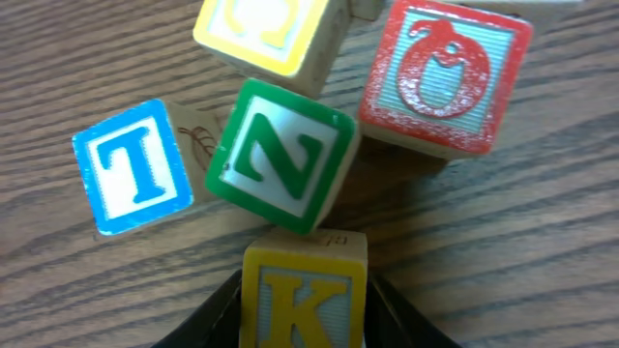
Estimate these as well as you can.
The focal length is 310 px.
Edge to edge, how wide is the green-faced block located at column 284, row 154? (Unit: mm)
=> That'd be about 31 mm.
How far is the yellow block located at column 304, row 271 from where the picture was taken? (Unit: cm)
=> Approximately 7 cm.
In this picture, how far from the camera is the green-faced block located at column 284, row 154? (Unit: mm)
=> The depth is 74 mm.
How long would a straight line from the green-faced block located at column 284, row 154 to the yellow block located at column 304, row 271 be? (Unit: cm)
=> approx 3 cm
